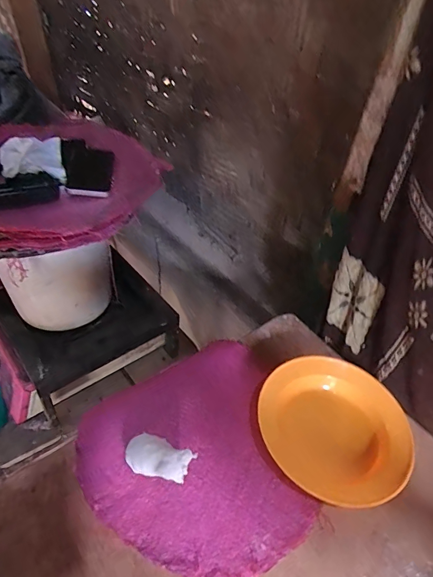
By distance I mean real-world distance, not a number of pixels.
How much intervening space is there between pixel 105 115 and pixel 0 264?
1.015 metres

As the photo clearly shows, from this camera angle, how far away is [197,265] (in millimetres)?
1084

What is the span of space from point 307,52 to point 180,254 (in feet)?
1.907

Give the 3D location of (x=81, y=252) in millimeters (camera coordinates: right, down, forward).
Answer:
(-220, -59, 639)

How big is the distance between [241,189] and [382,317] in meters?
0.529

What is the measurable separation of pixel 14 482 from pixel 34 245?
308 mm

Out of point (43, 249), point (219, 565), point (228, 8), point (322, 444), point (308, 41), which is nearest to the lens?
point (219, 565)

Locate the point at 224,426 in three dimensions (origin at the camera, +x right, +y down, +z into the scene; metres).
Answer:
(0.011, 0.205, 0.585)

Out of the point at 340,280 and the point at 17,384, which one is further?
the point at 17,384

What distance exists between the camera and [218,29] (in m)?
0.844

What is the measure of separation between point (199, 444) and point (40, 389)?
0.310m

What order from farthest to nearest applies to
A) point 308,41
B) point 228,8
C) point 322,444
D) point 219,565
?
point 228,8
point 308,41
point 322,444
point 219,565

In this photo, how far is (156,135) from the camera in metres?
1.195

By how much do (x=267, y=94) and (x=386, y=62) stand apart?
1.098 ft

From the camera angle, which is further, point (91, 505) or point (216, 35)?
point (216, 35)

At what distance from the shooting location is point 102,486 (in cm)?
50.4

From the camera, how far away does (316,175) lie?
80.3cm

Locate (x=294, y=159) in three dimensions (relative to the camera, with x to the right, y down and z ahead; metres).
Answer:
(0.161, -0.266, 0.839)

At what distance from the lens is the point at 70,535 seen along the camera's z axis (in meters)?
0.457

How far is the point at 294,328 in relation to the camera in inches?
29.23

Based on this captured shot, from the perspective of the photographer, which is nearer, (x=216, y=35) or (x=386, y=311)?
(x=386, y=311)

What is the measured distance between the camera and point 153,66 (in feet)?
3.574

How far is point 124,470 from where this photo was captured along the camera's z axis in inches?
20.58
